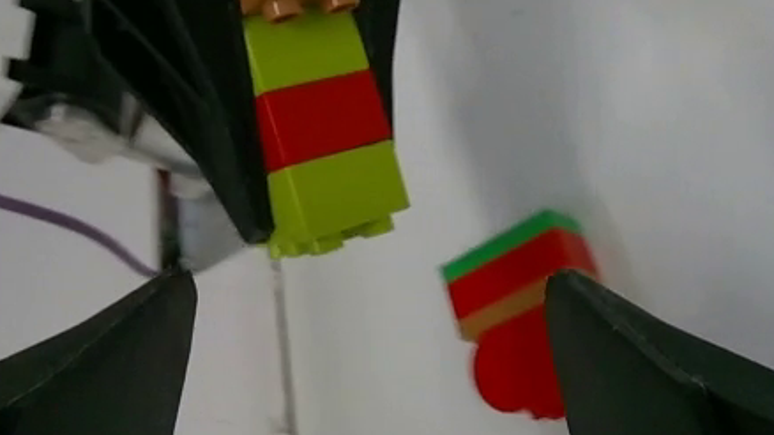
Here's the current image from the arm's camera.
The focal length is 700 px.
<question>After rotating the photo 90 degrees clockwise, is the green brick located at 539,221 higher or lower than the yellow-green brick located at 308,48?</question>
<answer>Lower.</answer>
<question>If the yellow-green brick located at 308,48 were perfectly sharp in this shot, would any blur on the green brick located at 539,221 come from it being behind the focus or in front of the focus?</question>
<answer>Behind the focus.</answer>
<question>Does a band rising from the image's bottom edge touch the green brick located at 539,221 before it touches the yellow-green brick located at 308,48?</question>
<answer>Yes.</answer>
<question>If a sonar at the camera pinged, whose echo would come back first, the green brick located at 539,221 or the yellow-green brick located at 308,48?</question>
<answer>The yellow-green brick.</answer>
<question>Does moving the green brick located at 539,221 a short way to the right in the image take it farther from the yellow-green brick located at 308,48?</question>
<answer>Yes.</answer>
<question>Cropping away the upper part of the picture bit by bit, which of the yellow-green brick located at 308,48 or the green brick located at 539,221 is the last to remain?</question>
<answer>The green brick.</answer>
